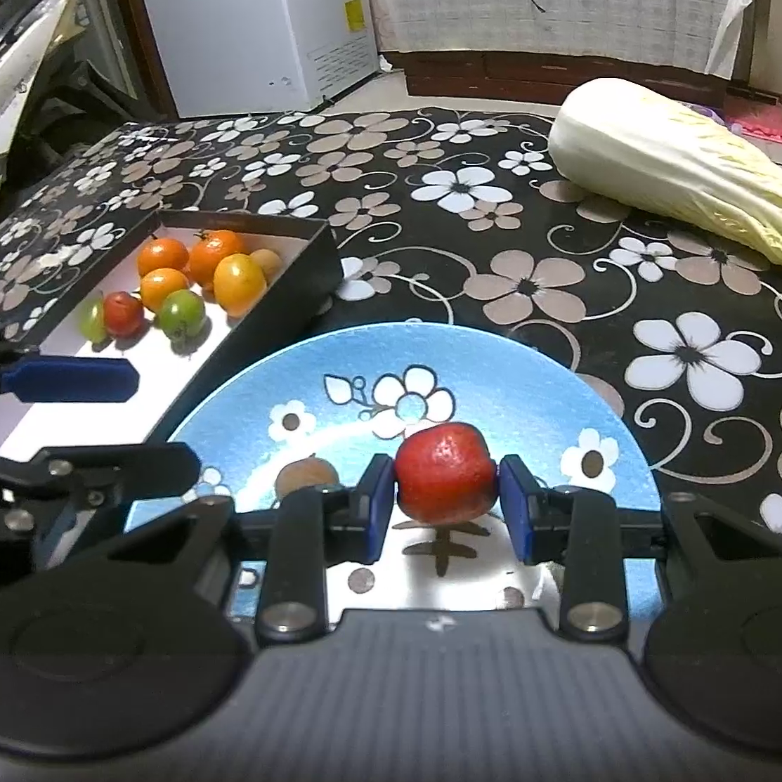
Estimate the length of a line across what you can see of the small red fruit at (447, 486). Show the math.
True size ≈ 2.9 cm
Endpoints: (439, 424), (453, 524)
Apparent size = √((453 − 439)² + (524 − 424)²) = 101 px
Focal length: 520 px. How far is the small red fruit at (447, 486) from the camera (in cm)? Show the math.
Distance = focal length × true size ÷ apparent size = 520 × 2.9 ÷ 101 = 14.9 cm
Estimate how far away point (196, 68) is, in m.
1.831
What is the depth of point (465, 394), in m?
0.234
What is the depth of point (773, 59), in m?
1.460
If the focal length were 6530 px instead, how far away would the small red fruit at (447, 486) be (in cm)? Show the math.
Distance = focal length × true size ÷ apparent size = 6530 × 2.9 ÷ 101 = 187.5 cm
